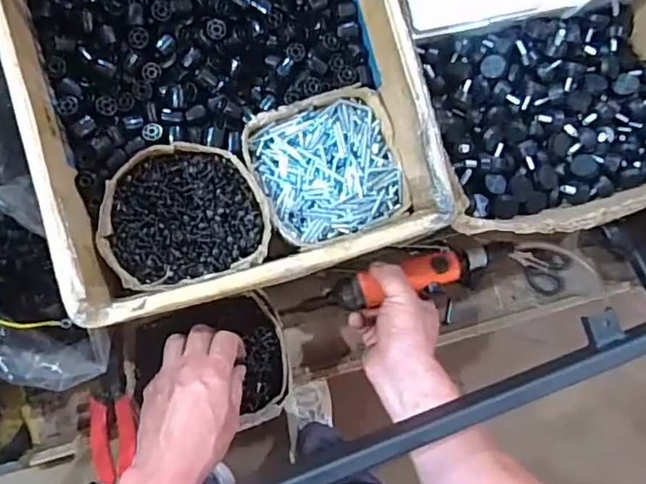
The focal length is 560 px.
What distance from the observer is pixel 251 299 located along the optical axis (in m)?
0.626

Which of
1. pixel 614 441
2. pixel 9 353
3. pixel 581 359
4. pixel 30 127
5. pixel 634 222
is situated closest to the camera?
pixel 30 127

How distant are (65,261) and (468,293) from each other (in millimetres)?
499

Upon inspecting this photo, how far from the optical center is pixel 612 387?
4.745 feet

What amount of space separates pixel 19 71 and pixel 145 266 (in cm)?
21.8

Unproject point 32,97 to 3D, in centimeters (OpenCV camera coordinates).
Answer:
(-24.6, -12.2, 45.4)

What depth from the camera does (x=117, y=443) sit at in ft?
2.064

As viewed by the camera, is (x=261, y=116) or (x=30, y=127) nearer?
(x=30, y=127)

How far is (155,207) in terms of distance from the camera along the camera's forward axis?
1.886 feet

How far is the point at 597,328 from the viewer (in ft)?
1.637

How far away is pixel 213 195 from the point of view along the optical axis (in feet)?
1.914

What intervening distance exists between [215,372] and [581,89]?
52.1 cm

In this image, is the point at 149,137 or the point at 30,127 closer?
the point at 30,127

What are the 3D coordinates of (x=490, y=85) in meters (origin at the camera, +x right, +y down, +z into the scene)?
(0.188, -0.179, 0.631)

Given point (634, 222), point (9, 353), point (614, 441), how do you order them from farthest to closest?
1. point (614, 441)
2. point (634, 222)
3. point (9, 353)

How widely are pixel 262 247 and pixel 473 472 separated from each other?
0.274 metres

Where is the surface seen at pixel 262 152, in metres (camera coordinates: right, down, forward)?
(-0.067, -0.098, 0.595)

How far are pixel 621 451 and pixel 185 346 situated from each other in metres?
1.271

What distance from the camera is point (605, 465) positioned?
1.447 m

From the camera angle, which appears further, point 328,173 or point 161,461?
point 328,173

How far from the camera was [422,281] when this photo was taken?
2.172 feet

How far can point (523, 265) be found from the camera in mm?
771

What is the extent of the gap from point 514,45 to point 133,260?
19.44 inches
